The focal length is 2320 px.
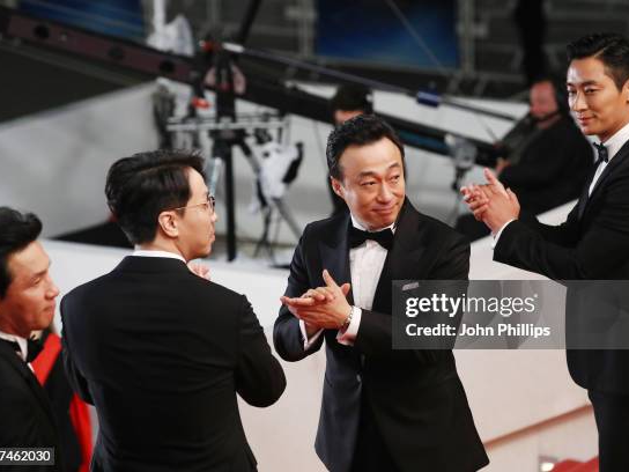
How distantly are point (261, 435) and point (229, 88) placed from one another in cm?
465

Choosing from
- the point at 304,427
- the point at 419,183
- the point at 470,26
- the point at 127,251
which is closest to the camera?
the point at 304,427

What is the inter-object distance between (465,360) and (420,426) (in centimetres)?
207

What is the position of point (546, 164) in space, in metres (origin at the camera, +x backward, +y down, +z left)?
(-9.39, -0.29, -0.94)

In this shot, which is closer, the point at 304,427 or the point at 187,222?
the point at 187,222

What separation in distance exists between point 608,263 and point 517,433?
2370mm

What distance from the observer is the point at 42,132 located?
39.4ft

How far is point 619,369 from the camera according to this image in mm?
4774

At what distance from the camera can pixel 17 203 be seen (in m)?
11.8

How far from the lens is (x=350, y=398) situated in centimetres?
443

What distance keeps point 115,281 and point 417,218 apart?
2.38 ft

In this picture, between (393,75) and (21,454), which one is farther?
(393,75)

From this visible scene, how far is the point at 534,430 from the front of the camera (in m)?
7.05

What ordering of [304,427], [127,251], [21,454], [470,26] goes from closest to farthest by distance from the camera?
[21,454] < [304,427] < [127,251] < [470,26]

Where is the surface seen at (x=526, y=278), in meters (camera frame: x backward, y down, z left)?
(-6.59, 0.12, -0.60)

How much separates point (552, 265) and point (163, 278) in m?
1.04

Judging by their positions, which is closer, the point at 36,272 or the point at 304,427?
the point at 36,272

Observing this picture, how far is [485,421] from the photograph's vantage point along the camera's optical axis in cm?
667

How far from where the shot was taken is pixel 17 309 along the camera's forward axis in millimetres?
4073

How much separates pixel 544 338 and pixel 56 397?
2.17 m

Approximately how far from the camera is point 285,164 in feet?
36.3

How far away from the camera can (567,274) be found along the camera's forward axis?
467 cm

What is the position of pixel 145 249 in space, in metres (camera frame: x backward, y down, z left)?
(-3.99, 0.02, 0.29)
